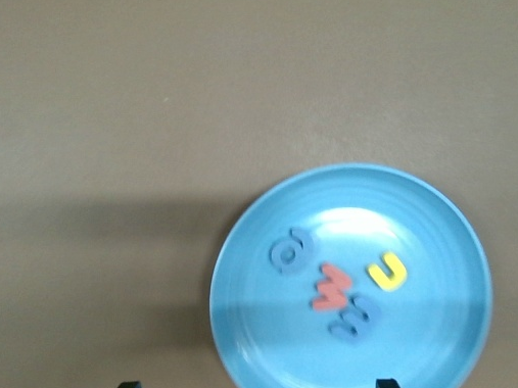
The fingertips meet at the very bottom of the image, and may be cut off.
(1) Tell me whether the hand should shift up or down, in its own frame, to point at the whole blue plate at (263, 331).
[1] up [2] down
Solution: 2
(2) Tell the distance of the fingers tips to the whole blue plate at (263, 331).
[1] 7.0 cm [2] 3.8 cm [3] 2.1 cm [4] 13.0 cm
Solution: 4
